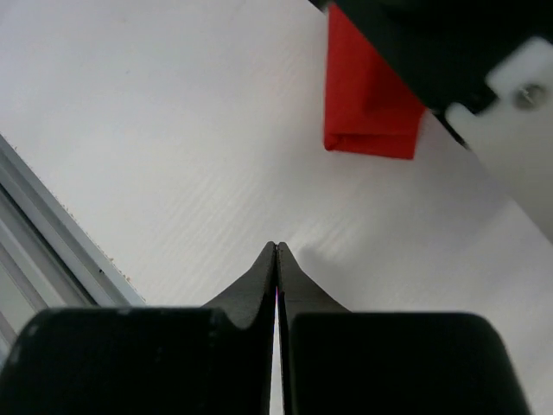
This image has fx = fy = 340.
1. Please give distance of the metal rail at pixel <52, 234> from the surface at <321, 24>.
(A) 12.6 cm
(B) 24.2 cm
(B)
2. How far off is the metal rail at pixel <52, 234> from whoever took this picture?
(A) 47.2 cm
(B) 13.2 cm
(C) 25.0 cm
(C)
3. is the surface at <469, 174> closer than 38 cm to the camera
(A) Yes
(B) No
(A)
4. Compute the norm of the vector from the surface at <67, 261> to the surface at <379, 15>.
(A) 24.9 cm
(B) 44.0 cm
(A)
5. please estimate depth for the surface at <245, 300>
(A) 8.6 cm
(B) 24.5 cm
(C) 5.1 cm
(D) 14.5 cm
(A)
6. What depth would a depth sensor at the camera report for the surface at <379, 15>?
(A) 9.1 cm
(B) 13.6 cm
(A)
7. Distance of the surface at <86, 194> from the lens?
(A) 24.9 cm
(B) 14.1 cm
(A)
